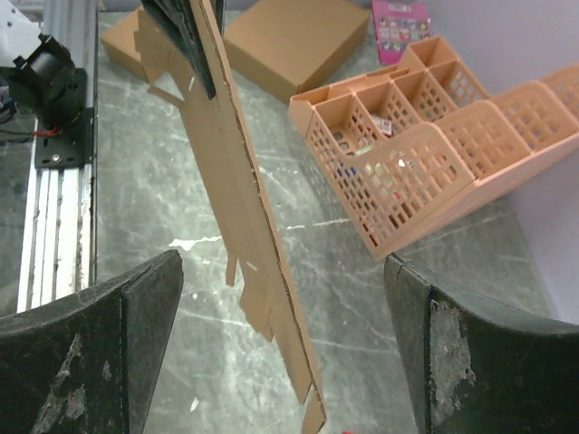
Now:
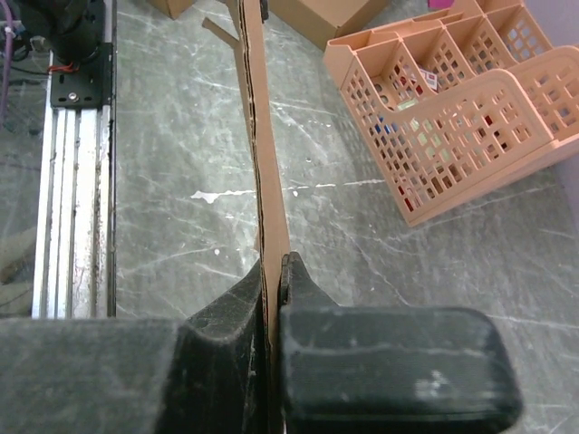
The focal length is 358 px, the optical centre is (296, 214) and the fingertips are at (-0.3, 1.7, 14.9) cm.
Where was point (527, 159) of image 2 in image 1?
[459, 197]
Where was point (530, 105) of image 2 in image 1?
[453, 151]
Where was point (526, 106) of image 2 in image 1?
[451, 152]
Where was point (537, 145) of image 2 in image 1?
[464, 184]
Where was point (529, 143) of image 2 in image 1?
[458, 183]
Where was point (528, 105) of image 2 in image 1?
[452, 152]
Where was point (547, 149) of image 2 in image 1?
[471, 188]
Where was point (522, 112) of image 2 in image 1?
[449, 157]
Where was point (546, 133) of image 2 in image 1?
[468, 174]
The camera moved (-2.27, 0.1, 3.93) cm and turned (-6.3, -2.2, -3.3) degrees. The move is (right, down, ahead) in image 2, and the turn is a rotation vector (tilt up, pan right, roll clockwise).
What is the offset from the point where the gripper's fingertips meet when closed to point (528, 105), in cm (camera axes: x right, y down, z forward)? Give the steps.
In image 1: (452, 152)
Lens distortion: small
Without the rotation = (452, 152) rotated by (6.3, 2.2, 3.3) degrees = (477, 119)
Disparity in x = 477 - 528 = -51 px
Pixels from centre = 477 - 296 = 181 px
Depth = (focal length * move right - pixels from centre * move ahead) / disparity = (358 * (-2.27) - 181 * 3.93) / (-51) = (-812.66 - 711.33) / (-51) = -1523.99 / (-51) = 29.9 cm
Right of the camera ≈ 19.7 cm
Down from the camera ≈ -9.2 cm
Offset = (right, down, depth) - fingertips = (19.7, -9.2, 29.9) - (-0.3, 1.7, 14.9) = (20.0, -10.9, 15.0) cm
If I closed now, would that point be between the fingertips? no
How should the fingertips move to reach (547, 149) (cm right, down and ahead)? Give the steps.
In image 1: (471, 188)
Lens distortion: small
Without the rotation = (471, 188) rotated by (6.3, 2.2, 3.3) degrees = (493, 158)
Disparity in x = 493 - 547 = -54 px
Pixels from centre = 493 - 296 = 197 px
Depth = (focal length * move right - pixels from centre * move ahead) / disparity = (358 * (-2.27) - 197 * 3.93) / (-54) = (-812.66 - 774.21) / (-54) = -1586.87 / (-54) = 29.4 cm
Right of the camera ≈ 20.9 cm
Down from the camera ≈ -5.4 cm
Offset = (right, down, depth) - fingertips = (20.9, -5.4, 29.4) - (-0.3, 1.7, 14.9) = (21.2, -7.1, 14.5) cm
If I closed now, would that point be between the fingertips? no
